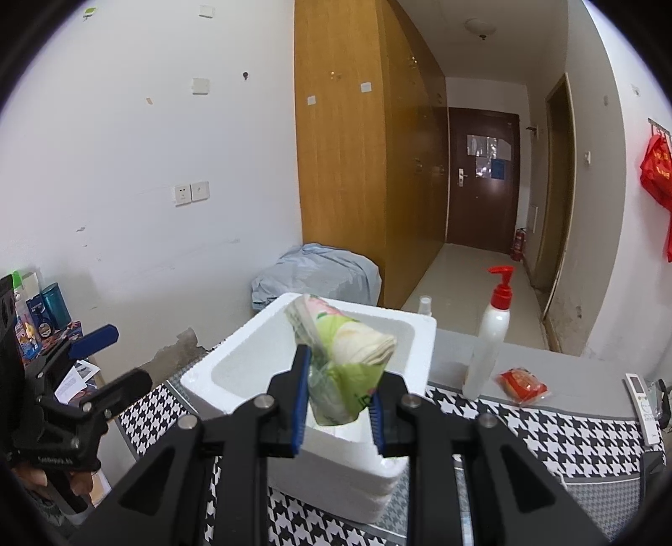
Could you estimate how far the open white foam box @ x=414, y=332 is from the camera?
about 0.231 m
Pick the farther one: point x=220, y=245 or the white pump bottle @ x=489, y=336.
point x=220, y=245
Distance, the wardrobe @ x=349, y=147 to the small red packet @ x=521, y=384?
about 1.367 m
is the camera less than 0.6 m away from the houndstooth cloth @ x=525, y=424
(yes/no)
yes
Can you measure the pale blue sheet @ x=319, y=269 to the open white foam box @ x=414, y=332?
about 1.179 m
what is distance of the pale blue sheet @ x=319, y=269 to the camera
about 1.391 m
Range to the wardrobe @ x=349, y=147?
about 1.286 m
